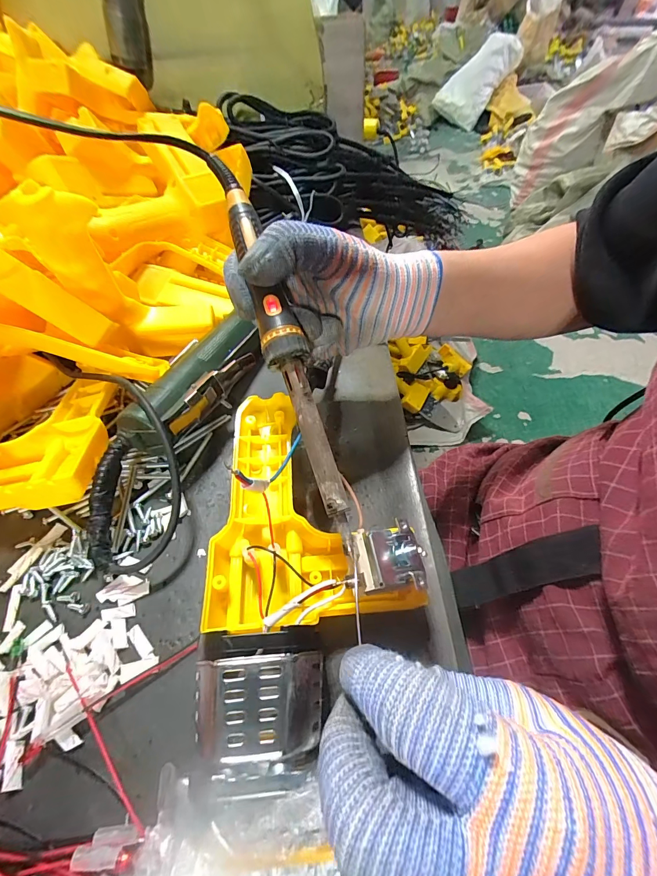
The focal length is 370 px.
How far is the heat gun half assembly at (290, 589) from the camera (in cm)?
21.8
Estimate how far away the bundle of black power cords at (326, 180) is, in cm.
52.3
